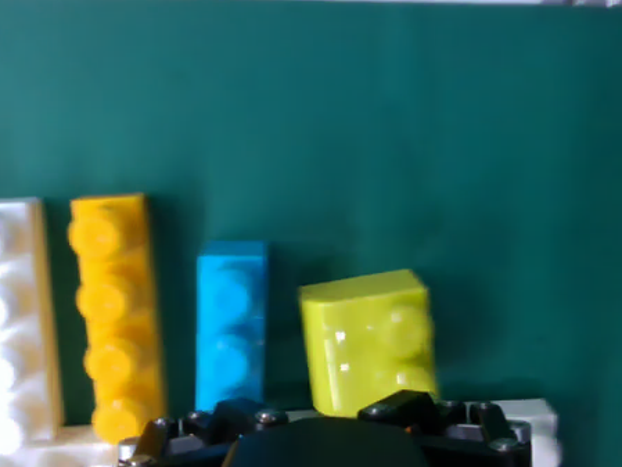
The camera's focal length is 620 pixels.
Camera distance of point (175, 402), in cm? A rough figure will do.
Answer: 35 centimeters.
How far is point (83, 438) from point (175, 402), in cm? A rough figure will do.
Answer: 5 centimeters.
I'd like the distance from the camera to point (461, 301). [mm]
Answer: 348 millimeters.
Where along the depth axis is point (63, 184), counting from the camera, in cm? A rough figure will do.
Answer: 32 centimeters.
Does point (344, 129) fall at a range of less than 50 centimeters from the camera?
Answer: Yes.
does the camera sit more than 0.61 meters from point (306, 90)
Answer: No.
